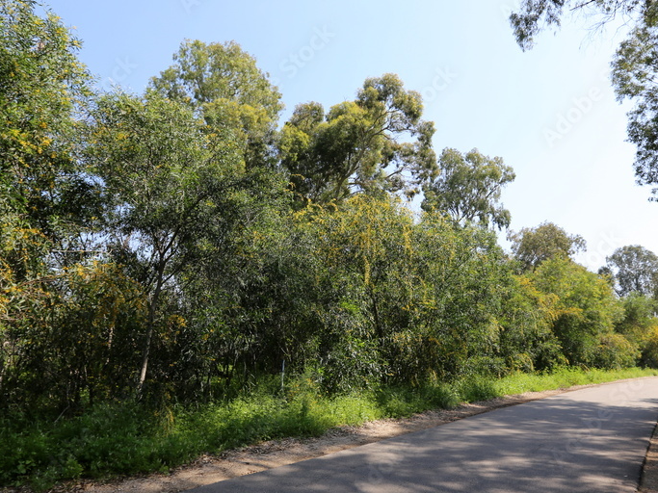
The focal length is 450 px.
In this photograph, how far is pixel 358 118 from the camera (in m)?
20.5

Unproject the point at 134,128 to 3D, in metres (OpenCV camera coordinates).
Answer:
(-3.10, -1.87, 7.37)

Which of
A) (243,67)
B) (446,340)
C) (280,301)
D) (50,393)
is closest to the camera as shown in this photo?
(50,393)

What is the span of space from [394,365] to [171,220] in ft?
23.7

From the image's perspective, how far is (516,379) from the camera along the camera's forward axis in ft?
52.5

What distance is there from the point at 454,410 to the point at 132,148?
8.96m

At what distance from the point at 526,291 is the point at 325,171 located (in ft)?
33.4

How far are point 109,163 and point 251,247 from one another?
2.67m

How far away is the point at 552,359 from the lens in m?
21.0

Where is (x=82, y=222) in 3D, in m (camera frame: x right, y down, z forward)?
(-3.87, -0.36, 7.18)

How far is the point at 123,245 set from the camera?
741 centimetres

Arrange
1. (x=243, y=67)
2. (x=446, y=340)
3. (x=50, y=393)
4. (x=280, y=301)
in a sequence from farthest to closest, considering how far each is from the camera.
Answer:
1. (x=243, y=67)
2. (x=446, y=340)
3. (x=280, y=301)
4. (x=50, y=393)

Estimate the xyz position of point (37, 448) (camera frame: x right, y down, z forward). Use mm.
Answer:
(-3367, 2336, 5109)

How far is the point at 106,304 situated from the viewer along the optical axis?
671 centimetres

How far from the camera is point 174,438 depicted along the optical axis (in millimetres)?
5945

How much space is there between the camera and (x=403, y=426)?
879 cm

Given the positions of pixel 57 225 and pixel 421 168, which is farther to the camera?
pixel 421 168

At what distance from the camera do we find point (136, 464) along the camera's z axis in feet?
17.4

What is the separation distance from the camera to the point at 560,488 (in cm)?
501

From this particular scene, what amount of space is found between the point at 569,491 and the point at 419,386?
6906 mm

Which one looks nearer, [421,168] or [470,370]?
[470,370]

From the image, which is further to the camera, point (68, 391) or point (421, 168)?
point (421, 168)

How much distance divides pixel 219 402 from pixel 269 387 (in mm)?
1253
